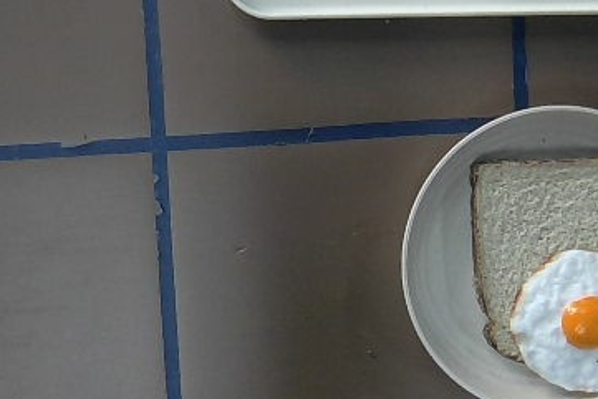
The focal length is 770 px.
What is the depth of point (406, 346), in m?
0.520
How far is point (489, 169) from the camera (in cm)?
49.3
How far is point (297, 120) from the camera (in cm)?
50.9
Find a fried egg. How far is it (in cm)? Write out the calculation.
Position in the image: (583, 318)
Opposite edges: (582, 250), (582, 389)
Size in pixels = 389 - 250 = 139 px
Physical size ≈ 9.1 cm
Distance = focal length · physical size / size in pixels = 770 · 9.1 / 139 = 50.4 cm
